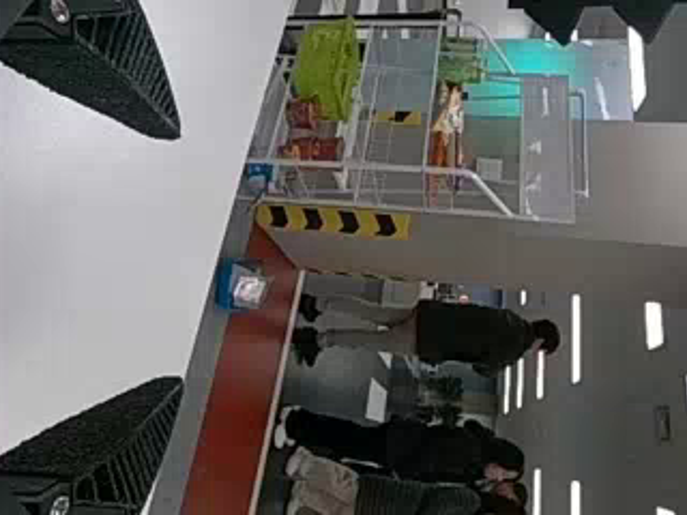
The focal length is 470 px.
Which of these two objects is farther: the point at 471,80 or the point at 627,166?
the point at 627,166

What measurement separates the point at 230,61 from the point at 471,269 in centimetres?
230.8

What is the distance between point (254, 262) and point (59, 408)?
199.0cm

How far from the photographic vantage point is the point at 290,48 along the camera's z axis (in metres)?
2.50

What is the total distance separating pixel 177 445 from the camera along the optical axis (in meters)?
2.03

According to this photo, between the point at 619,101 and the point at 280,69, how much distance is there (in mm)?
1749

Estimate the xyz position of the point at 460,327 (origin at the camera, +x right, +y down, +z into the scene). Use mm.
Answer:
(784, 466, 3078)

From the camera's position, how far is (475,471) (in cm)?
287.2

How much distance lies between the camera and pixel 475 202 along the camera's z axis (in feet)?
7.38

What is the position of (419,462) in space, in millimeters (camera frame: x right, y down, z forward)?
(486, 1301, 2930)

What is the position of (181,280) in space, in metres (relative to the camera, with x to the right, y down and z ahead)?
(-0.155, 0.022, 0.455)

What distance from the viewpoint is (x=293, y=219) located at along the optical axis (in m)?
2.46

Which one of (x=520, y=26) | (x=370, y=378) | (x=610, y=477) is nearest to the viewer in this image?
(x=610, y=477)

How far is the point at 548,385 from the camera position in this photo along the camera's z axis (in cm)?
731.4

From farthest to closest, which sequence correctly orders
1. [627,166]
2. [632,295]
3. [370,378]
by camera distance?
[370,378]
[632,295]
[627,166]

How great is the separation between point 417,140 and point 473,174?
3.360ft

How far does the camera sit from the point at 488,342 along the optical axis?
301.6cm

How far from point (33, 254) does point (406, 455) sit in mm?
3023

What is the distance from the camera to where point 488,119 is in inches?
95.49

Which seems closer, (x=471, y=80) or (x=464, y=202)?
(x=471, y=80)

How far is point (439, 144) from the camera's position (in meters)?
1.59

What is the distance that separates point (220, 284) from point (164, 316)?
5.766 feet
